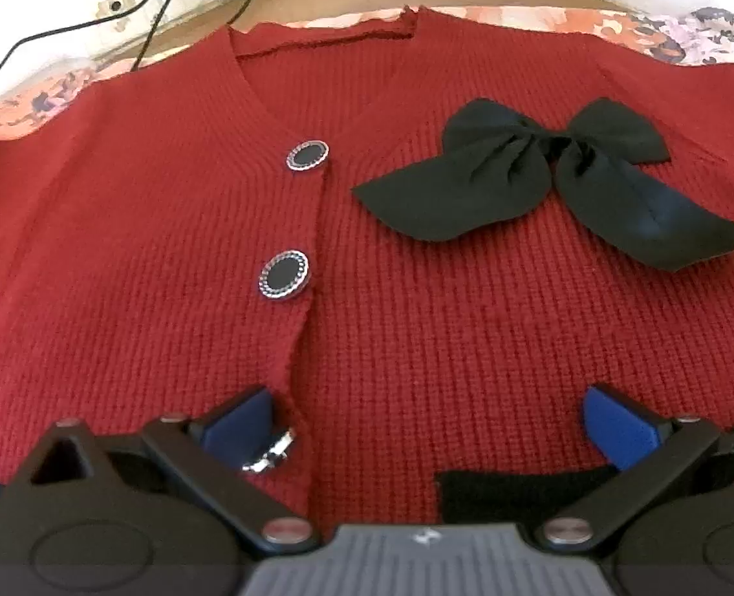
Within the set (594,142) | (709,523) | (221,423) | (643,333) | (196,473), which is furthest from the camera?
(594,142)

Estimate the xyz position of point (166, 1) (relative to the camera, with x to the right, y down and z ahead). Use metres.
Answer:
(-0.213, -0.291, 0.388)

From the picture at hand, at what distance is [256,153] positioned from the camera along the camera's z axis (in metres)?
0.232

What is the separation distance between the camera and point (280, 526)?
0.065 meters

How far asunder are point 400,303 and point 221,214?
95 mm

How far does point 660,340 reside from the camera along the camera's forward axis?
145mm

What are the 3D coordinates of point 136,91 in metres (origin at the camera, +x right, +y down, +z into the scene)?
(-0.166, -0.140, 0.288)

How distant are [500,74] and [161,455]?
0.267 m

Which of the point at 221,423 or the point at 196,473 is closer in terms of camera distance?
the point at 196,473

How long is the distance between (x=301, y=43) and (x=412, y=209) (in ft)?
0.619

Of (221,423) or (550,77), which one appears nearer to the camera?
(221,423)

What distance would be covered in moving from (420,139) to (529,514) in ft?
0.580

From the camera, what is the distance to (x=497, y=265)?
6.86 inches

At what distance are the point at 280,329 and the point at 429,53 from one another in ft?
0.689

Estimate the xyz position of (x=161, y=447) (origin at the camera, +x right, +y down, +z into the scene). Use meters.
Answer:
(-0.041, 0.029, 0.086)

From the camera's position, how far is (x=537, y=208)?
0.621ft

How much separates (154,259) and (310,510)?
12.5 cm

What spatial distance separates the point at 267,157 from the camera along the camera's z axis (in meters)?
0.229

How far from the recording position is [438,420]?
0.468 ft

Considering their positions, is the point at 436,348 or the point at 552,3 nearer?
the point at 436,348

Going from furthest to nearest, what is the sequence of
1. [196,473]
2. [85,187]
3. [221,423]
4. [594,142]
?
1. [85,187]
2. [594,142]
3. [221,423]
4. [196,473]

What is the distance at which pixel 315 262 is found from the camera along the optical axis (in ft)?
0.597

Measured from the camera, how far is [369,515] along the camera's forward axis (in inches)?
5.05
